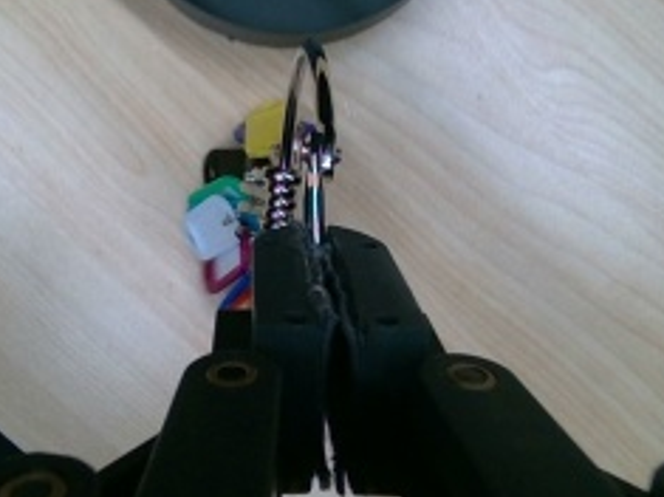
[request] How far does the spot at (134, 66) lie from the point of view of this shot? (in inches)
[reply] 10.1
[request] What distance separates the spot at (103, 461) from the camera? (in inches)
[reply] 10.8
[request] distance from the spot at (552, 348) to the spot at (134, 66)? (in inches)
[reply] 8.9
[request] Checking: how far is the spot at (91, 103) from my camera right now? (in inches)
[reply] 10.1
[request] Depth to the spot at (368, 86), please. (in inches)
[reply] 10.6
[request] I need to know: is the spot at (552, 348) over 5.8in from the camera? Write 1 for yes and 0 for no.
[reply] 1
[request] How far does the spot at (4, 168) sit from the spot at (91, 103)? (in inches)
[reply] 1.9
[request] What depth would a depth sensor at the camera report for the spot at (4, 168)? (in inches)
[reply] 10.0
